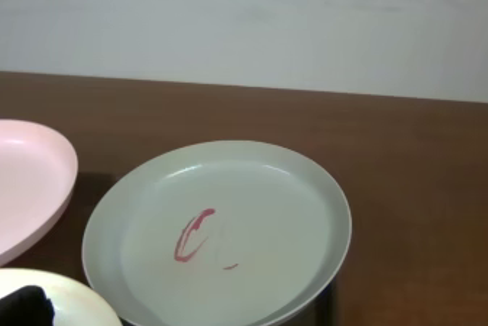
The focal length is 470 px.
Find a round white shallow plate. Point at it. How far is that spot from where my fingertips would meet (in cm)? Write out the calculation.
Where the fingertips would meet: pixel (272, 312), depth ≈ 9.5 cm
Round white shallow plate: pixel (217, 231), depth ≈ 35.1 cm
Forward = object depth − fingertip depth = 35.1 − 9.5 = 25.6 cm
Right of the fingertips ≈ -4.1 cm
Down from the fingertips ≈ 3.3 cm
Distance = √(forward² + right² + down²) = √(25.6² + (-4.1)² + 3.3²) = 26.1 cm
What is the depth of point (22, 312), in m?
0.09
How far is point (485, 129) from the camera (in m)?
0.55
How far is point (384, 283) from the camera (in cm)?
32.8
